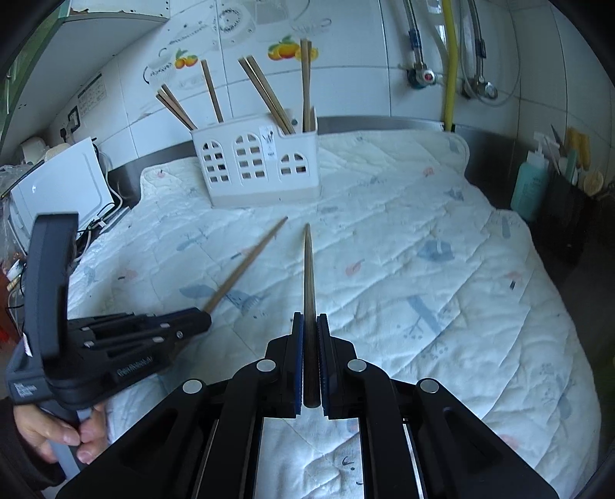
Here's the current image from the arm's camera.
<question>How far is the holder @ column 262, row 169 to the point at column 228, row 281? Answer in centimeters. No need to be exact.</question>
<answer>Roughly 18 centimeters.</answer>
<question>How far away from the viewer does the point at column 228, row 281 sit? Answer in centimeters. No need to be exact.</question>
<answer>Somewhere near 23 centimeters.</answer>
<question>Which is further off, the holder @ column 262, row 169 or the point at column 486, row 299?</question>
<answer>The holder @ column 262, row 169 is more distant.</answer>
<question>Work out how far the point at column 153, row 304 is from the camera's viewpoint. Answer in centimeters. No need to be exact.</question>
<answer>22 centimeters or so.</answer>
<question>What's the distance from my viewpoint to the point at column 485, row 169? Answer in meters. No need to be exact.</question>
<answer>Maybe 0.38 meters.</answer>
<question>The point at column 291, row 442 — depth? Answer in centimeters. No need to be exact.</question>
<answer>Approximately 11 centimeters.</answer>
